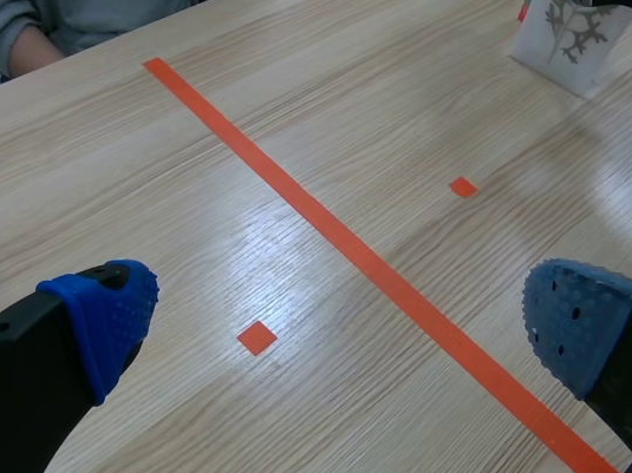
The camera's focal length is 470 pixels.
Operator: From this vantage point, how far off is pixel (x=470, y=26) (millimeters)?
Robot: 550
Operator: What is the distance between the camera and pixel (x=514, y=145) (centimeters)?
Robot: 43.3
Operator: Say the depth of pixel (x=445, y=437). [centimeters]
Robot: 27.8
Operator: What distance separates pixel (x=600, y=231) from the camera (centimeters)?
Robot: 37.6
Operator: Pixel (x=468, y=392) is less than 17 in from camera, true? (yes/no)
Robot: yes
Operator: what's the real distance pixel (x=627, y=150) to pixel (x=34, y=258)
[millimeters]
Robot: 517
